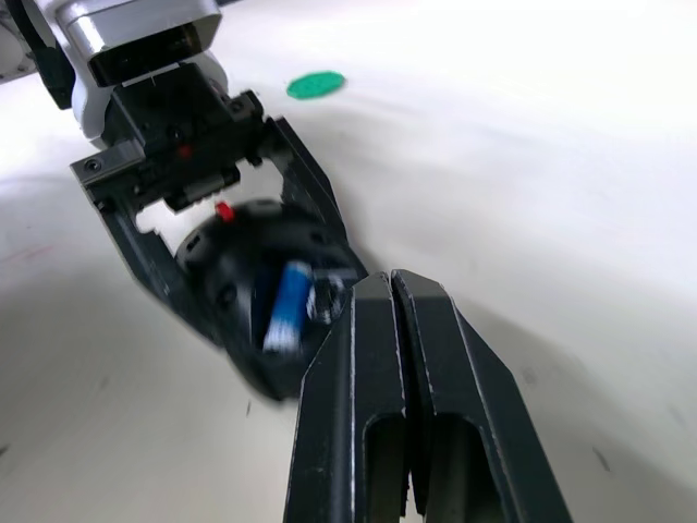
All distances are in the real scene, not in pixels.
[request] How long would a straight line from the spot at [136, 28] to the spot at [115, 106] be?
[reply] approximately 4.5 cm
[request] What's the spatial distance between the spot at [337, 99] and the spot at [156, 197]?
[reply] approximately 18.1 cm
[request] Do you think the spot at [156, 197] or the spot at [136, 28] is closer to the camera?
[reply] the spot at [136, 28]
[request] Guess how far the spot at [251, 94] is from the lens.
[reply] approximately 18.8 cm
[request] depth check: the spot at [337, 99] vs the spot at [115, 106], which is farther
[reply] the spot at [337, 99]
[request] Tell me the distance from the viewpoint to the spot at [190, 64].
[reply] approximately 17.1 cm
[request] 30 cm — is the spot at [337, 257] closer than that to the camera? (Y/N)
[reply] Y
